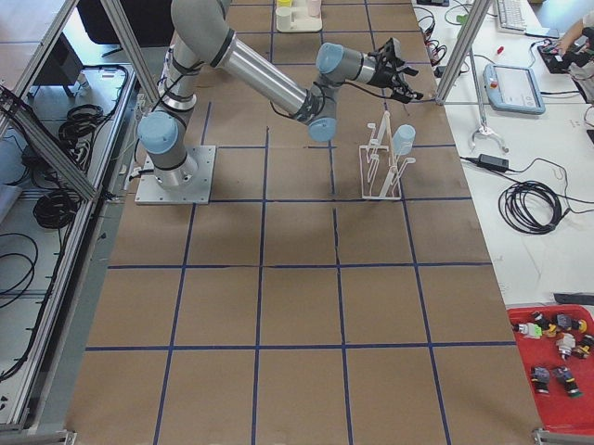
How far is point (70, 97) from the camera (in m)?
2.373
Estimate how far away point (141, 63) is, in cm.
124.5
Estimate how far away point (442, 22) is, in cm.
180.6
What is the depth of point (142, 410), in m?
0.873
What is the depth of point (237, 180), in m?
1.223
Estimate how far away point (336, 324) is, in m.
0.972
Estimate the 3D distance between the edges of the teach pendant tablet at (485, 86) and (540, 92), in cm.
24.1
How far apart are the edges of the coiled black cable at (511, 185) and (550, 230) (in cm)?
20.2
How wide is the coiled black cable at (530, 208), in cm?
22.9
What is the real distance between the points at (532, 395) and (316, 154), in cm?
96.1
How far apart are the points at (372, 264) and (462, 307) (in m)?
0.279
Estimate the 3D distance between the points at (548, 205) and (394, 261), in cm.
66.5
